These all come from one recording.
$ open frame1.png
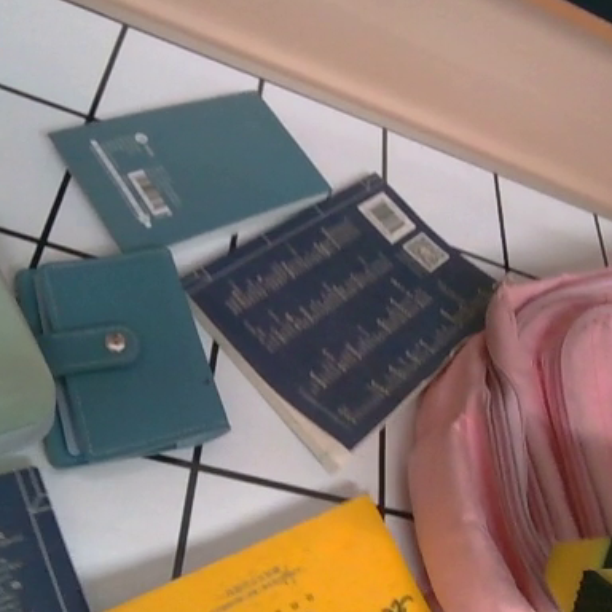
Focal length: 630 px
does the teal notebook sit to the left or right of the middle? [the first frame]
Left
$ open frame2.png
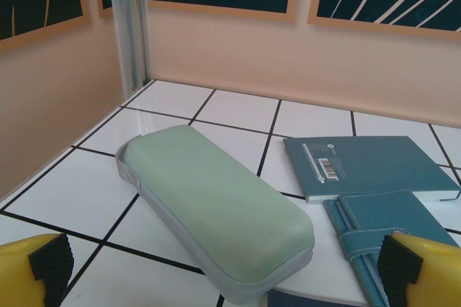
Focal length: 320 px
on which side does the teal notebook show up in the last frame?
Right
